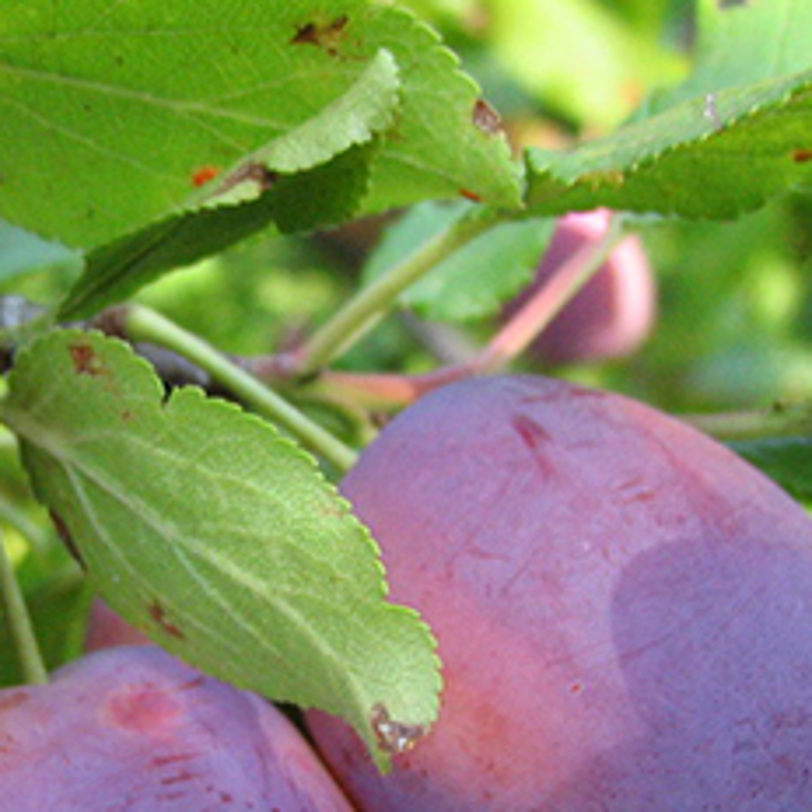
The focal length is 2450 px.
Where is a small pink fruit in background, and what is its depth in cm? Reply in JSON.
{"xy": [600, 299], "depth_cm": 32.9}
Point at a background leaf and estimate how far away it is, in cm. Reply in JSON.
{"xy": [218, 537], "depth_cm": 15.9}
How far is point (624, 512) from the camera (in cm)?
16.7
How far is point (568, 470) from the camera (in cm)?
16.9
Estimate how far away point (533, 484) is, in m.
0.169
